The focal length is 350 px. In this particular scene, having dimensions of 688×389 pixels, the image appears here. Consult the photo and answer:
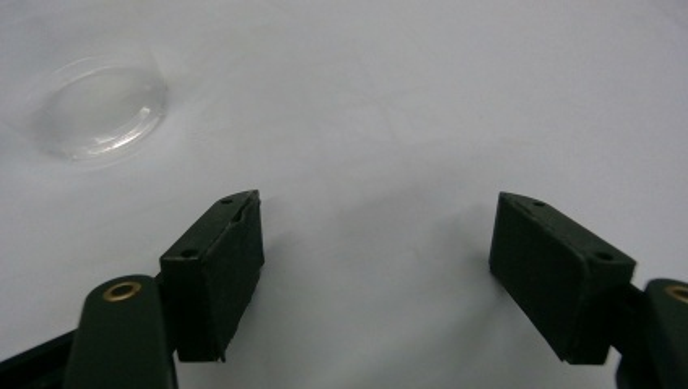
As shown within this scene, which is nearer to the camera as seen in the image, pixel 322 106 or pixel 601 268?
pixel 601 268

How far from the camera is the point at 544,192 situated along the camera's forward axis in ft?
0.395

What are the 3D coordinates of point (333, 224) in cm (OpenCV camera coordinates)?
(-0.3, 1.0, 11.5)

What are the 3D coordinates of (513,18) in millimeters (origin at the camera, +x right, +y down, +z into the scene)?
(82, -84, 166)

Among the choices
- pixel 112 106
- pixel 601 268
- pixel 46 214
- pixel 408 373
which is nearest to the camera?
pixel 601 268

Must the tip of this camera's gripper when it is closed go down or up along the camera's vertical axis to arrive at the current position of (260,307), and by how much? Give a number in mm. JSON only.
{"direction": "down", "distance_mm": 26}

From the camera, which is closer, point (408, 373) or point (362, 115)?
point (408, 373)

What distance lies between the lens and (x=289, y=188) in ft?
0.397

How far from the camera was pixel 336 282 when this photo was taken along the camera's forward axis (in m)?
0.106

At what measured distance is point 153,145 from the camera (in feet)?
0.425

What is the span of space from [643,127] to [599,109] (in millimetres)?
16

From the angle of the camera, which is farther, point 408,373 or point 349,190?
point 349,190

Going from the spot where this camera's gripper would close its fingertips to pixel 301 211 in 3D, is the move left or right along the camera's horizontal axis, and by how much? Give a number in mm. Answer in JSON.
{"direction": "left", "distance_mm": 24}

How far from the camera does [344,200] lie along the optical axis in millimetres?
119

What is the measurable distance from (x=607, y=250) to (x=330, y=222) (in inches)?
2.89

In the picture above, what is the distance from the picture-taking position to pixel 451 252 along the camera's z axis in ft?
0.362

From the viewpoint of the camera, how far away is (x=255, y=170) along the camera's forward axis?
124 mm

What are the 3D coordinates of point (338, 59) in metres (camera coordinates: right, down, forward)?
(-0.002, -0.059, 0.152)

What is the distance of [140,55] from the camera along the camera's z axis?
0.502ft

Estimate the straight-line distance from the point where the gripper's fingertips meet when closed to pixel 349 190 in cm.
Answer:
1.4

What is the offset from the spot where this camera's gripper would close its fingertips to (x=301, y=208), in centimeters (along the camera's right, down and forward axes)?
(-2.5, -0.2, 0.5)

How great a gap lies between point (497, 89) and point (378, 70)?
1.94 inches

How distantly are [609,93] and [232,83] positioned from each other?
6.10 inches

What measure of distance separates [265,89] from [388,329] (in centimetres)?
10.2

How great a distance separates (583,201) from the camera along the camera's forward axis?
11.9 centimetres

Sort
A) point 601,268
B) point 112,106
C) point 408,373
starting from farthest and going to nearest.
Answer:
1. point 112,106
2. point 408,373
3. point 601,268
